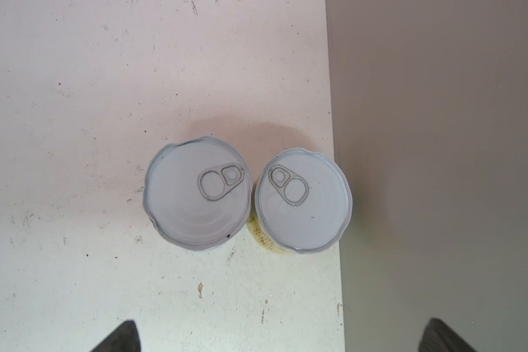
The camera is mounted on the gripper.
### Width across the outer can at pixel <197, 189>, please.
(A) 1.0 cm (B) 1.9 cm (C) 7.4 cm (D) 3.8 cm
C

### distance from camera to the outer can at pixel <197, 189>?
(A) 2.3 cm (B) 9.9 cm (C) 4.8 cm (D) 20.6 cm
D

